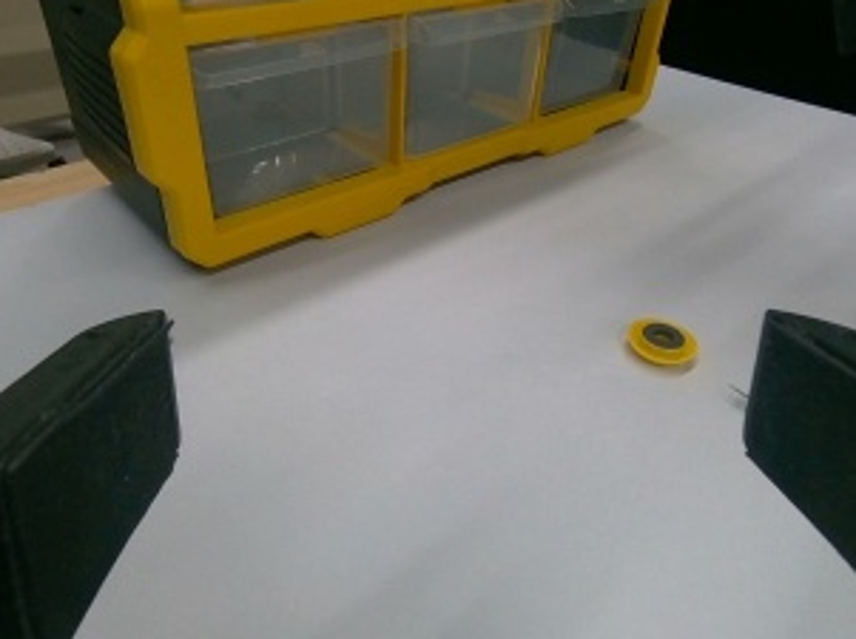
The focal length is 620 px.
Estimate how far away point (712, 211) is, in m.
0.38
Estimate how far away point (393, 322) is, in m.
0.28
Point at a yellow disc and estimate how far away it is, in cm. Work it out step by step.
Location: (661, 342)
Edge pixels: (629, 342), (695, 342)
Size in pixels = 695 - 629 = 66 px
Real size ≈ 2.8 cm
Depth = focal length × real size / size in pixels = 620 × 2.8 / 66 = 26.3 cm
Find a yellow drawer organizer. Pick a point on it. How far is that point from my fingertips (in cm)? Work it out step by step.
Where the fingertips would meet: pixel (446, 339), depth ≈ 11.4 cm
Yellow drawer organizer: pixel (294, 86), depth ≈ 29.7 cm
Forward = object depth - fingertip depth = 29.7 - 11.4 = 18.3 cm
Right of the fingertips ≈ -5.7 cm
Down from the fingertips ≈ -10.9 cm
Straight-line distance = √(forward² + right² + down²) = √(18.3² + (-5.7)² + (-10.9)²) = 22.0 cm
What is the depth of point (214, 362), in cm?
25.6
